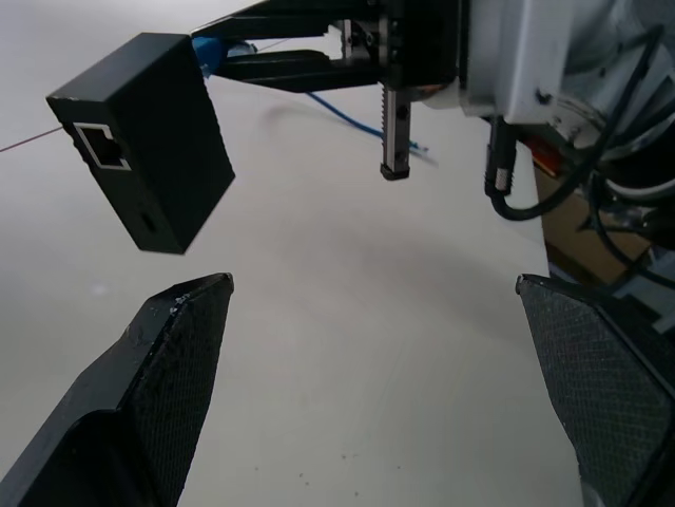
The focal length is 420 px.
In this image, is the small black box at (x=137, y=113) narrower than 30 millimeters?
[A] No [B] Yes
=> A
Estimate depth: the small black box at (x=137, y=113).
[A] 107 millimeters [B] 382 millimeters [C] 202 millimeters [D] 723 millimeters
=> A
